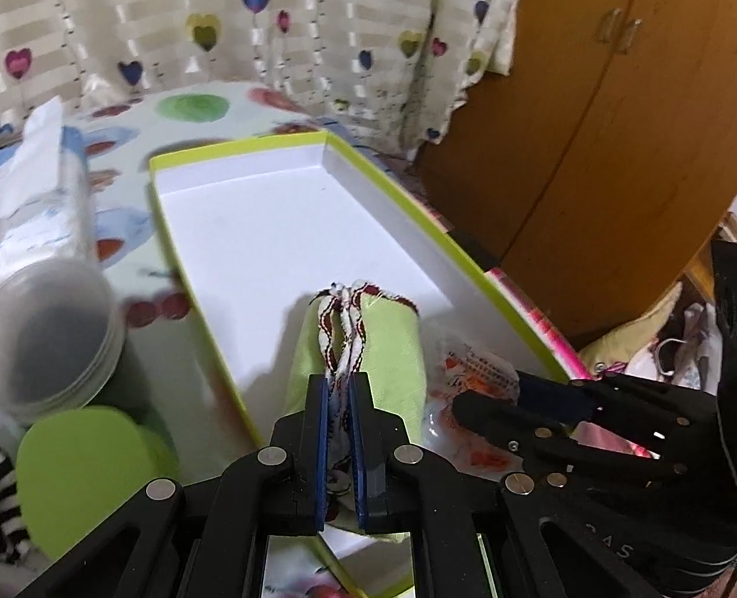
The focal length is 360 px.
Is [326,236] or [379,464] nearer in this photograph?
[379,464]

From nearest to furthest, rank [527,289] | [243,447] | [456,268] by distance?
[243,447] < [456,268] < [527,289]

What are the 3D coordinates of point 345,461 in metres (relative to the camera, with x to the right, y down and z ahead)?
(-0.007, 0.055, 0.112)

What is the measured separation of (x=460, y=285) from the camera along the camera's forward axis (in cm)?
22.3

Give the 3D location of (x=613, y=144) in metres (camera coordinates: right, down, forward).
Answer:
(0.556, -0.334, 0.606)

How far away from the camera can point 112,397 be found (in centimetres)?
13.3

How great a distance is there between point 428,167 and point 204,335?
987 millimetres

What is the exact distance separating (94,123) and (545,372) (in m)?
0.480

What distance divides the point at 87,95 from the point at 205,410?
570 millimetres

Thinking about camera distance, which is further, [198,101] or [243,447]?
[198,101]

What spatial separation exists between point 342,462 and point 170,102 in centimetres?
43.4

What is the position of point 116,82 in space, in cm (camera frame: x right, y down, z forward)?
(-38.7, -34.3, 38.3)

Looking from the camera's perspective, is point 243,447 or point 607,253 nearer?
point 243,447

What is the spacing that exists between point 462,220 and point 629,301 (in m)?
0.534

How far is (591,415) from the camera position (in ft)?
0.463

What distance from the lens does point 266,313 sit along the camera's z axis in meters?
0.188

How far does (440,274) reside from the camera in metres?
0.234

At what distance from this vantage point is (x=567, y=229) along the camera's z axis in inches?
30.75

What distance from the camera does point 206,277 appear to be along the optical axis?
0.629 feet

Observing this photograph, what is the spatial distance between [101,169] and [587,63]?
90.6cm

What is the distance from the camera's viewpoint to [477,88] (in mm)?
800

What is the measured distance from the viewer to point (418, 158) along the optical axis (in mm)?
1037

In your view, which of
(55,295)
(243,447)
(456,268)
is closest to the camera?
(55,295)
